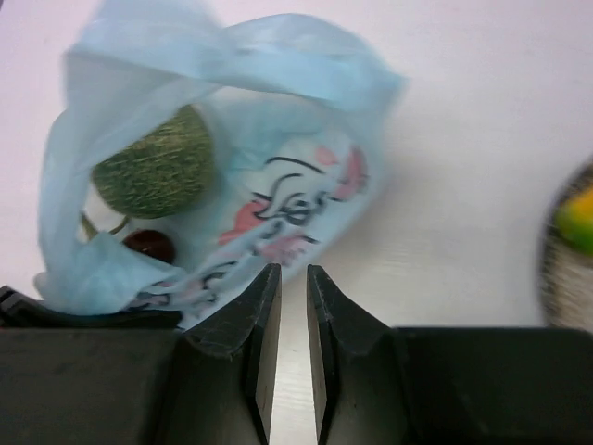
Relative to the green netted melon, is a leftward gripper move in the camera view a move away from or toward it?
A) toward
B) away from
A
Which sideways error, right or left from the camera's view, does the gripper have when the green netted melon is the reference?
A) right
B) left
A
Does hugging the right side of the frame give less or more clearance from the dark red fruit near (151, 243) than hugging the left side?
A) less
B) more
B
